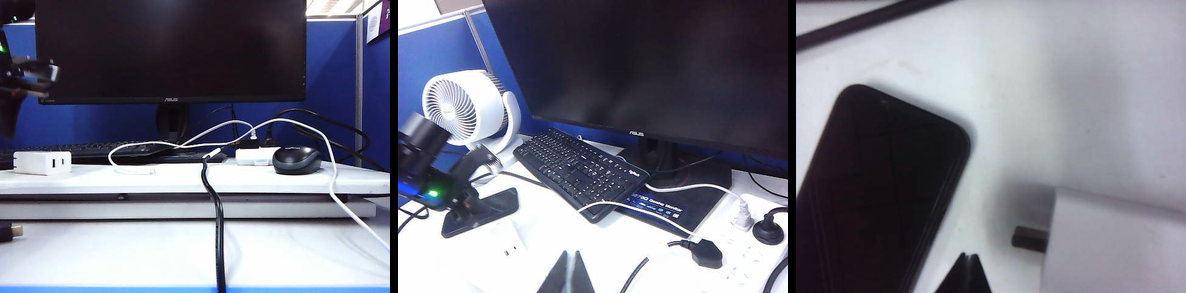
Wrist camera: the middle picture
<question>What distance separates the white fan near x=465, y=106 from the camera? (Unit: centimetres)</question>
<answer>75.8 centimetres.</answer>
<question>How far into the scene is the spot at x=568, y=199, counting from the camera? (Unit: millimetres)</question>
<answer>562 millimetres.</answer>
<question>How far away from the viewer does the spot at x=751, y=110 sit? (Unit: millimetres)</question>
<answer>351 millimetres.</answer>
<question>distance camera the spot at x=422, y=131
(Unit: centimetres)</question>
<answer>39.1 centimetres.</answer>
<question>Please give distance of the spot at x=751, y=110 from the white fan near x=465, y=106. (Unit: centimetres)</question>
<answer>68.9 centimetres.</answer>
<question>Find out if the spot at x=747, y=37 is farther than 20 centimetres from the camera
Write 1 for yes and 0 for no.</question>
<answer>1</answer>
